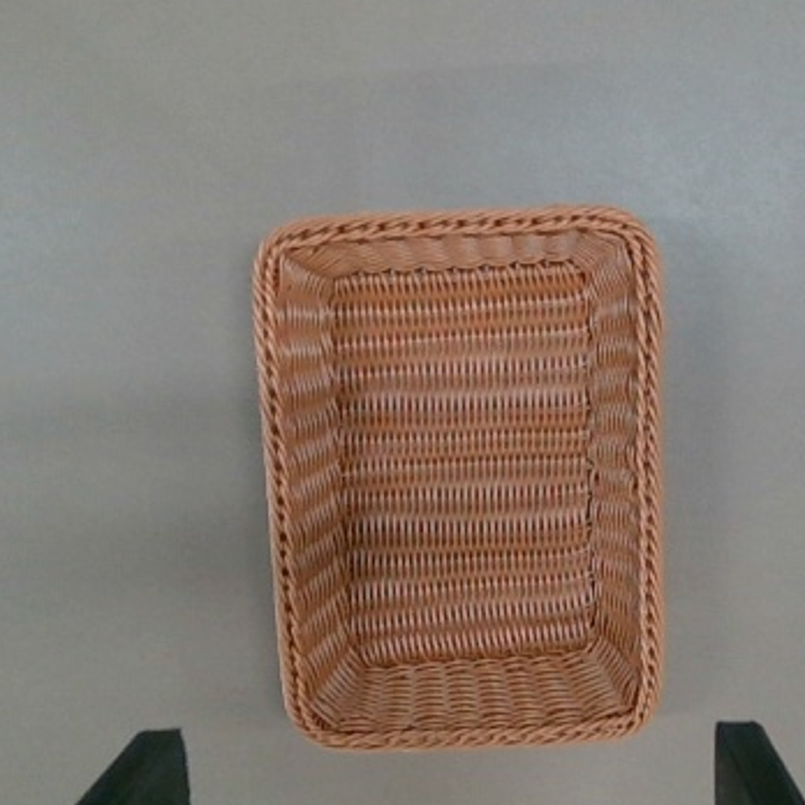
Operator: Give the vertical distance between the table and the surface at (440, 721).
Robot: 39mm
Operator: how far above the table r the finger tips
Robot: 450mm
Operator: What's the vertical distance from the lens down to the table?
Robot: 602mm
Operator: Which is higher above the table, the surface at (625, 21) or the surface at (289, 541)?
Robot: the surface at (289, 541)
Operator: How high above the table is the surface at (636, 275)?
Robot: 54mm
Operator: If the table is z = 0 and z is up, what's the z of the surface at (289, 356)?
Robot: 39mm
